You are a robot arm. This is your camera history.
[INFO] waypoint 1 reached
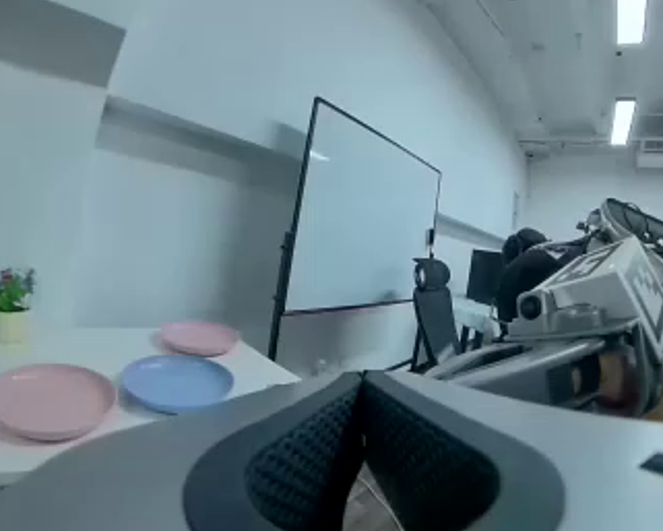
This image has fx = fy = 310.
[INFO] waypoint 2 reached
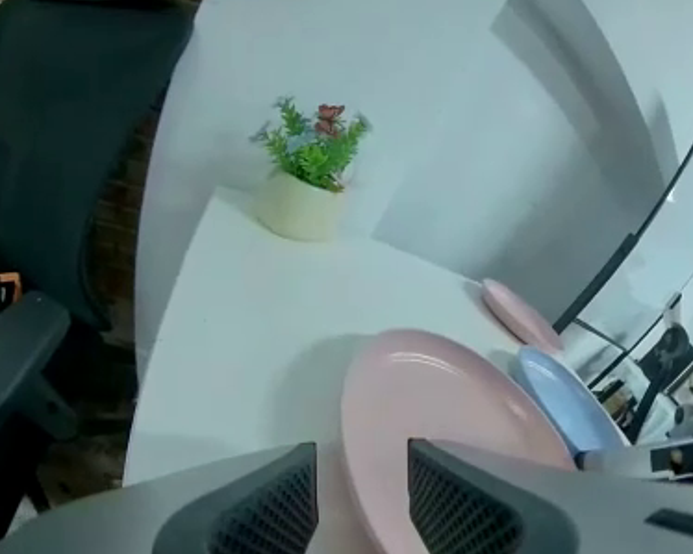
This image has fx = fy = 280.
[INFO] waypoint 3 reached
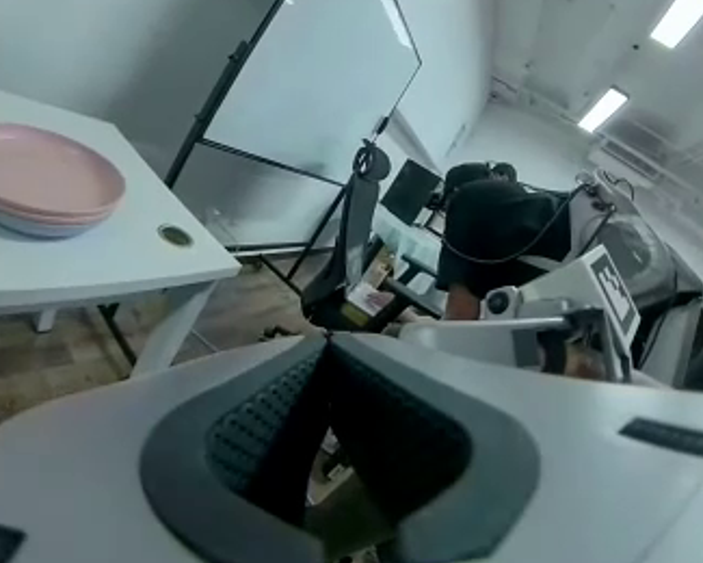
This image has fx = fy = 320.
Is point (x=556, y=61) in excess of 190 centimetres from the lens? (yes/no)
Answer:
Yes.
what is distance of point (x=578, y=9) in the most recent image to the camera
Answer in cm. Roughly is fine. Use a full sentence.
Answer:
The depth of point (x=578, y=9) in the most recent image is 211 centimetres.
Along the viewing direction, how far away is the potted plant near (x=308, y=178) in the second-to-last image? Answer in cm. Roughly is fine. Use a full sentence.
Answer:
The potted plant near (x=308, y=178) in the second-to-last image sits 36 centimetres from the camera.
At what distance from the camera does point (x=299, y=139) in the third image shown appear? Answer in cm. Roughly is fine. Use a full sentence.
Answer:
The image puts point (x=299, y=139) in the third image shown at a depth of 128 centimetres.
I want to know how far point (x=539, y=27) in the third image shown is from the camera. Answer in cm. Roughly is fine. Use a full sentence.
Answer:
Relative to the camera, point (x=539, y=27) in the third image shown sits at a depth of 266 centimetres.
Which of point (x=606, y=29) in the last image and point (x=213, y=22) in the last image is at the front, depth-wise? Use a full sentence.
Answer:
Depth-wise, of point (x=606, y=29) in the last image and point (x=213, y=22) in the last image, the nearer is point (x=213, y=22) in the last image.
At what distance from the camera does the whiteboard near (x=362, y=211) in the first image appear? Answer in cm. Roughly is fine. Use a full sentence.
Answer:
Relative to the camera, the whiteboard near (x=362, y=211) in the first image sits at a depth of 154 centimetres.
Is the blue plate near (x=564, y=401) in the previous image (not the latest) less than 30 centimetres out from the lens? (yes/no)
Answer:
No.
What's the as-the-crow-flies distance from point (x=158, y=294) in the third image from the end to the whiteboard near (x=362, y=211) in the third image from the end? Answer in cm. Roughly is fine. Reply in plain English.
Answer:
Straight-line distance, point (x=158, y=294) in the third image from the end to the whiteboard near (x=362, y=211) in the third image from the end: 100 centimetres.
